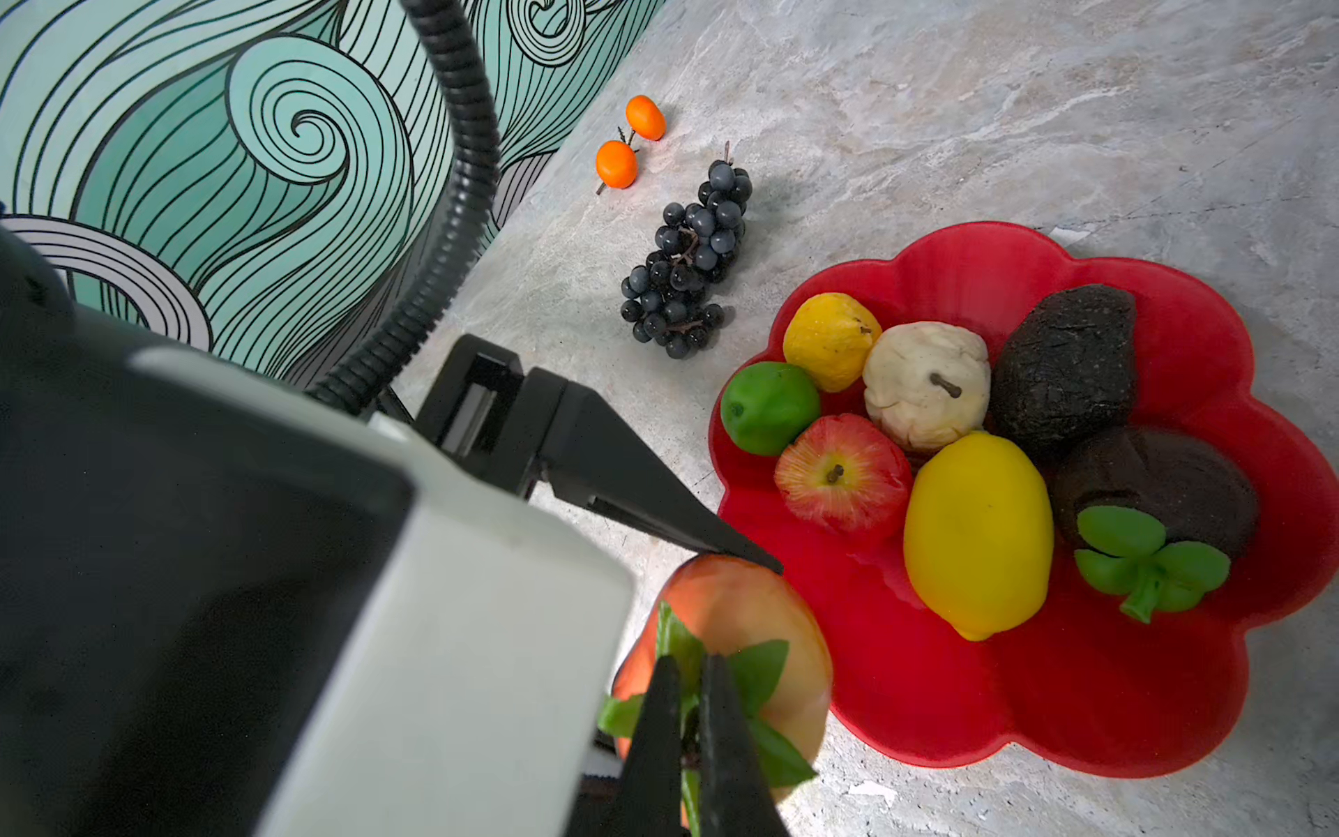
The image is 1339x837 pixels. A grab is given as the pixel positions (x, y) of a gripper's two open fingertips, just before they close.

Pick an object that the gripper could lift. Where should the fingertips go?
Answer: [[631, 146], [672, 114]]

